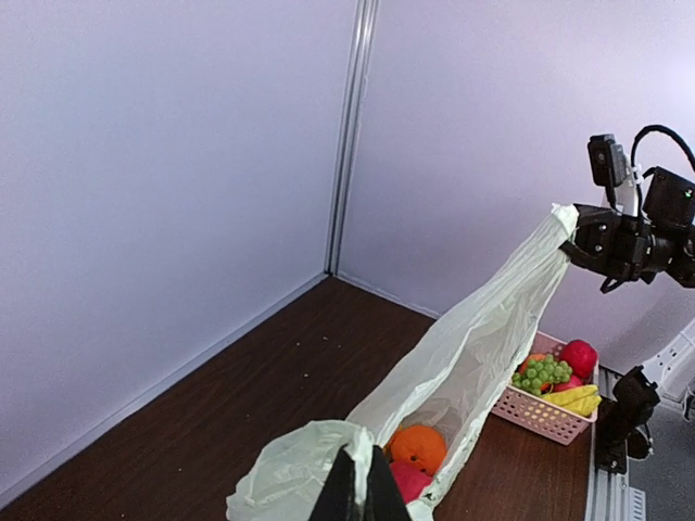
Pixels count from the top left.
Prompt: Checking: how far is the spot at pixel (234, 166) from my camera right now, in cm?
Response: Maybe 57.2 cm.

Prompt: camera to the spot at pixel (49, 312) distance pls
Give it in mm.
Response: Looks like 350 mm.

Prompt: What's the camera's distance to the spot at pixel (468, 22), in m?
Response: Roughly 0.607 m.

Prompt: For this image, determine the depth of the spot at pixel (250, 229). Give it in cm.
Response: Around 66.7 cm.

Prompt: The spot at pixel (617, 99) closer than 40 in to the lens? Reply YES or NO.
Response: YES.

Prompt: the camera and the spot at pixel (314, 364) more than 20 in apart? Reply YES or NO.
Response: YES.

